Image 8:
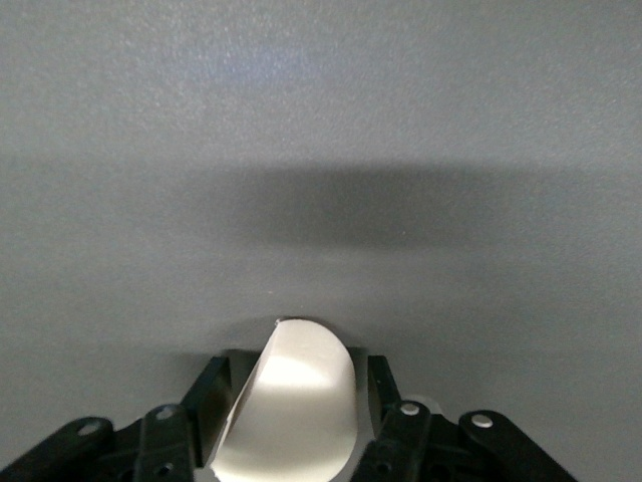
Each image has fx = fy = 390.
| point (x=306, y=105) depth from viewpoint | 135 mm |
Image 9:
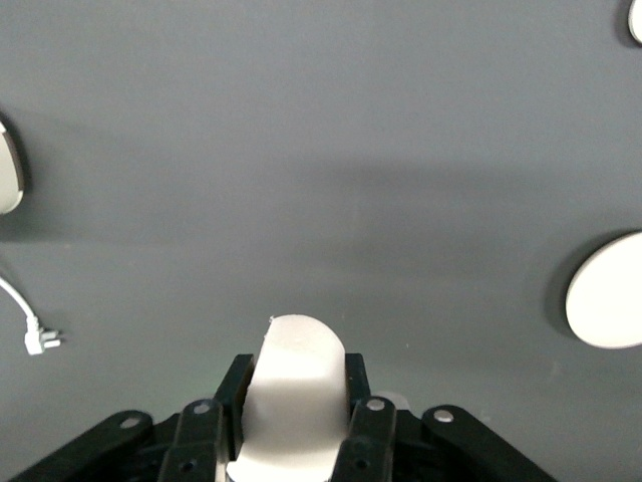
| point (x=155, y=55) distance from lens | 417 mm |
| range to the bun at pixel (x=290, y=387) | 129 mm |
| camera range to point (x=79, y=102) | 435 mm |
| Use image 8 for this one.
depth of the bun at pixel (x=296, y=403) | 130 mm |
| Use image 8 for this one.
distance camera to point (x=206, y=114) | 136 mm |
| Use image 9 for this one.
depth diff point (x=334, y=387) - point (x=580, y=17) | -282 mm |
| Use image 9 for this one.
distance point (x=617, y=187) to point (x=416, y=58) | 318 mm |
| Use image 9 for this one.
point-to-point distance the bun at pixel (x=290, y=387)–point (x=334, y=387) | 15 mm |
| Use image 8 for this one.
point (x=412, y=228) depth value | 148 mm |
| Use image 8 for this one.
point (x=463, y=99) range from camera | 136 mm |
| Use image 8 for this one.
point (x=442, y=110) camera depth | 136 mm |
